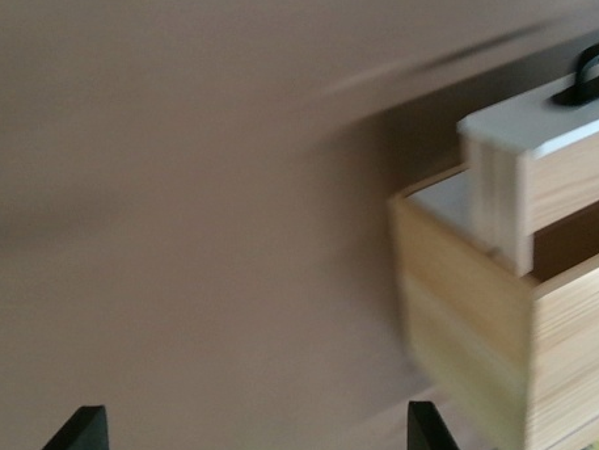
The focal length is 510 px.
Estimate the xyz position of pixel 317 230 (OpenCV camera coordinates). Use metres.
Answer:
(0.019, 0.005, 0.528)

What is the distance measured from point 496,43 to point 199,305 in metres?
0.400

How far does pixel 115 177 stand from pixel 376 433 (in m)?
0.536

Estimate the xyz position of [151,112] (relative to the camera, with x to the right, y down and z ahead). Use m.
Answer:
(-0.119, -0.091, 0.406)

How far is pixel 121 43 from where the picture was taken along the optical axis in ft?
1.230

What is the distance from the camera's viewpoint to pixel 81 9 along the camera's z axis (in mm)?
354

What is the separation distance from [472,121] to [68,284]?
364 millimetres

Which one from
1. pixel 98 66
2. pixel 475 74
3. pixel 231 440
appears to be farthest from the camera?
pixel 231 440

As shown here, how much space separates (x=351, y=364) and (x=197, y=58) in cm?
41.9

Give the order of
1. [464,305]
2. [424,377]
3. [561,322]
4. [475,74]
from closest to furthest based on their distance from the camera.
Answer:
[561,322]
[464,305]
[475,74]
[424,377]

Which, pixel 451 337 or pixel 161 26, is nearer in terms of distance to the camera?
pixel 161 26

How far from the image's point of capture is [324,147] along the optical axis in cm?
48.7

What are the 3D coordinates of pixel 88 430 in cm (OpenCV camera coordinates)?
(-5.7, 5.5, 13.6)

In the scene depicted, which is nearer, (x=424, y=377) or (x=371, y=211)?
(x=371, y=211)

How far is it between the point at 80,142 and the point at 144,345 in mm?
215

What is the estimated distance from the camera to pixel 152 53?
386 mm

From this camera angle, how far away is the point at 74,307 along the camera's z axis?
454mm

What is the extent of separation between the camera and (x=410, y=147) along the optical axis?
529 mm

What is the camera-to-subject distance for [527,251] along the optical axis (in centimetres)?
39.5

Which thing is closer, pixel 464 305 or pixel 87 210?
pixel 87 210

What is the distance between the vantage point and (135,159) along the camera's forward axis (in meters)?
0.417

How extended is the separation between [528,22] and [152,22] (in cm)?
38.0

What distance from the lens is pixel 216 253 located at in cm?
49.0
